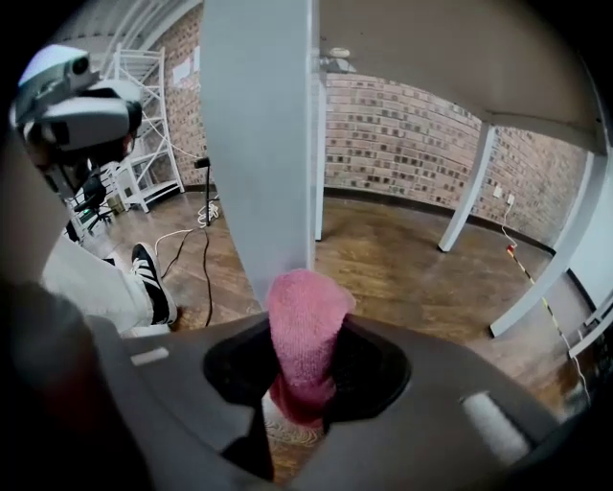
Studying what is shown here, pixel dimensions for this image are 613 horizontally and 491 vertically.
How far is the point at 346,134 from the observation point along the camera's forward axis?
2.950 ft

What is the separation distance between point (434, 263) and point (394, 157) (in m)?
0.796

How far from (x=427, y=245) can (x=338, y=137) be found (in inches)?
36.91

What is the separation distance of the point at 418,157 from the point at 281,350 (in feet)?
4.337

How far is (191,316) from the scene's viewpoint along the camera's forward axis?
1.227 feet

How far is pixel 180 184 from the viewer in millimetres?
1443

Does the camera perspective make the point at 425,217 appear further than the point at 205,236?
Yes

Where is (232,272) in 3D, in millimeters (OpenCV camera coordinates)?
(-306, 127, 529)

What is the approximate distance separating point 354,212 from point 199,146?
1.687 m

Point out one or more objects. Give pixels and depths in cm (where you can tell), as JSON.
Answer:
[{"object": "brick wall", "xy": [413, 124], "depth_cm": 72.0}, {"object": "pink cloth", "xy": [305, 332], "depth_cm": 6.8}, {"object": "white table leg", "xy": [260, 143]}]

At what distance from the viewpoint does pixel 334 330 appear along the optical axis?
71 millimetres

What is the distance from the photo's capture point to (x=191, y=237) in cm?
72.9

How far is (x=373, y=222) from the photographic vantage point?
2.907 ft

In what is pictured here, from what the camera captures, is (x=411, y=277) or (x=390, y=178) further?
(x=390, y=178)

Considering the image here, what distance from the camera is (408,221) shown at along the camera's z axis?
91.3 cm

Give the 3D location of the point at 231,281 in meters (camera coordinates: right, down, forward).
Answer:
(-0.293, 0.152, 0.496)

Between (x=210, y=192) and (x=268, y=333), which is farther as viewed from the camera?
(x=210, y=192)

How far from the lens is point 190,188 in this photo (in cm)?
147.5
